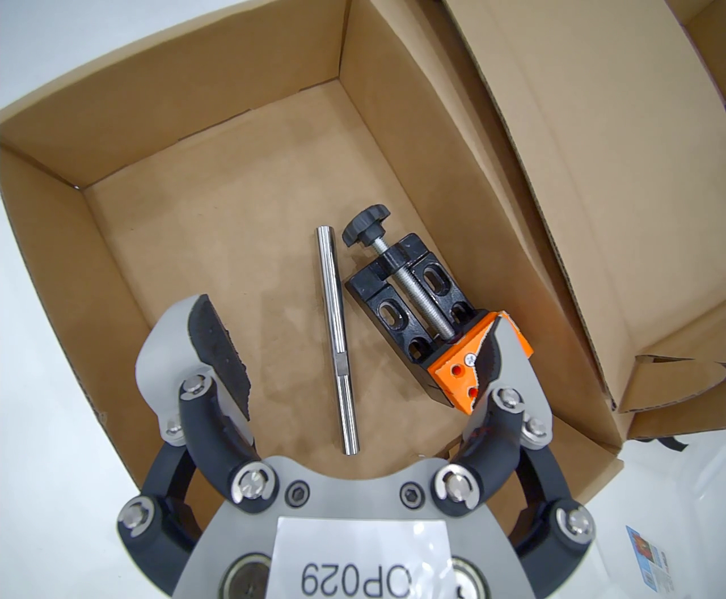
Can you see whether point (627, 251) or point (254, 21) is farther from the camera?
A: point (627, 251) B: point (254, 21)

A

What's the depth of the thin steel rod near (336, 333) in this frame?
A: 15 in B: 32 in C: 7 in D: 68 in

C

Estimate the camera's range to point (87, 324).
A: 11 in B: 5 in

B

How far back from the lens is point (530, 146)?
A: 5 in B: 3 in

A

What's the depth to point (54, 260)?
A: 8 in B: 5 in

B

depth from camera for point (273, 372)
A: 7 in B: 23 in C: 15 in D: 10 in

A

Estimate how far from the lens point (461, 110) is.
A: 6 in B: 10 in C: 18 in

A

